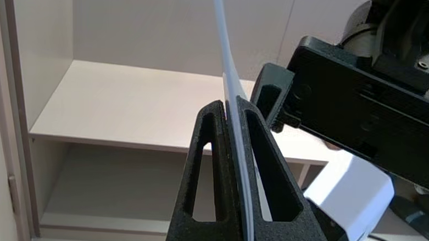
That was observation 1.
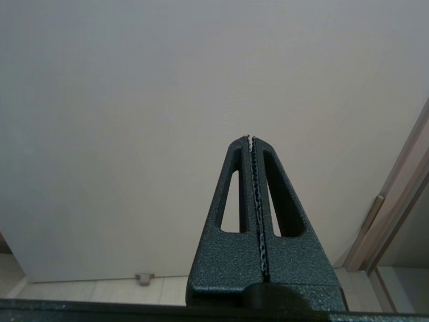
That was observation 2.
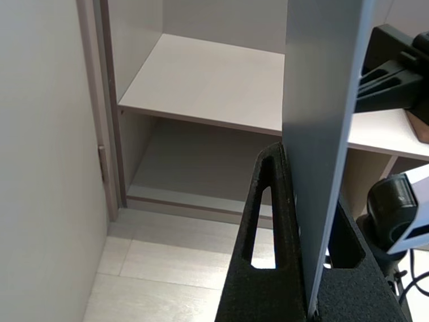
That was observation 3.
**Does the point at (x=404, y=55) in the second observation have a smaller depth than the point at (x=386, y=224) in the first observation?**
yes

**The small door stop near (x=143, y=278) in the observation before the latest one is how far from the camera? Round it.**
82 centimetres

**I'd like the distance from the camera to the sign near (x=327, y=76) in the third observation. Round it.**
7 centimetres

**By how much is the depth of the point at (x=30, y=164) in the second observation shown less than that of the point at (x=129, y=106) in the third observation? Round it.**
38 centimetres

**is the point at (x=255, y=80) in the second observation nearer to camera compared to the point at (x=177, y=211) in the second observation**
yes

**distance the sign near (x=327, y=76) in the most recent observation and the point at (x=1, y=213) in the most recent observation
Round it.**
57 centimetres

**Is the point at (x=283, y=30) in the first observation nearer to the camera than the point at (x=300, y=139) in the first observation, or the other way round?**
the point at (x=300, y=139) in the first observation

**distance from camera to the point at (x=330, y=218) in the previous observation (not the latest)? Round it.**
74 centimetres

